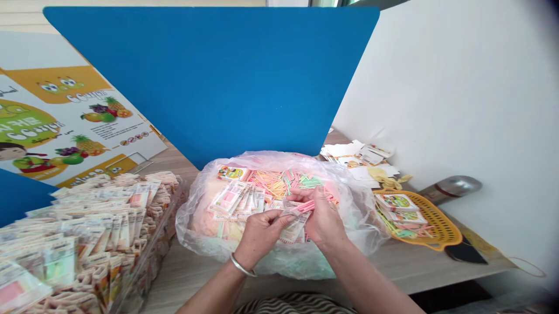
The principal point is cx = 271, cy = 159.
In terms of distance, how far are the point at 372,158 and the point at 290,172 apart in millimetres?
394

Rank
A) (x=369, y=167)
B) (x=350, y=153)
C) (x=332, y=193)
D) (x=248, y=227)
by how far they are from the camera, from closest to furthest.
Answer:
1. (x=248, y=227)
2. (x=332, y=193)
3. (x=369, y=167)
4. (x=350, y=153)

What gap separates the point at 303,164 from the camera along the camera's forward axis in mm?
396

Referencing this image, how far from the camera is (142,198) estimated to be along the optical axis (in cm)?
37.4

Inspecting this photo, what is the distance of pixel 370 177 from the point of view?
0.59 m

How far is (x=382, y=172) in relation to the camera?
2.007 feet

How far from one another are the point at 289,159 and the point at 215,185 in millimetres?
243

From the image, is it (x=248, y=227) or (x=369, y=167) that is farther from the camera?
(x=369, y=167)

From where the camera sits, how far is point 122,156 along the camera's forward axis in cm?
66.5

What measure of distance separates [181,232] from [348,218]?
0.41 metres

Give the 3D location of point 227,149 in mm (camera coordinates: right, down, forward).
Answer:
(-177, -51, 558)

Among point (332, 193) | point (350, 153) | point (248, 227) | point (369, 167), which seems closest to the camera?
point (248, 227)

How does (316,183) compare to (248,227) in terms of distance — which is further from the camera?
(316,183)

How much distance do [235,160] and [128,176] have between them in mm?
366

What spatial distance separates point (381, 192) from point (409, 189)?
256 mm

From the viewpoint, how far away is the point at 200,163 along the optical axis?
590 millimetres

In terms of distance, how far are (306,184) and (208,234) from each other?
0.32 metres

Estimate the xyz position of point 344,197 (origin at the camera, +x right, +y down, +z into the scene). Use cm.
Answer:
(21.3, 15.2, 40.8)

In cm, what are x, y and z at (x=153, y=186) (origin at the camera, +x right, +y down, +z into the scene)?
(-34.2, 10.6, 40.0)

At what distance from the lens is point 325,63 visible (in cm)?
37.2

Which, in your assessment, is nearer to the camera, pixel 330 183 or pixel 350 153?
pixel 330 183

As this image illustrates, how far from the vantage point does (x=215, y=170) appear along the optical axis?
428 mm

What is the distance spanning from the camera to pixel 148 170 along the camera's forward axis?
71.2cm
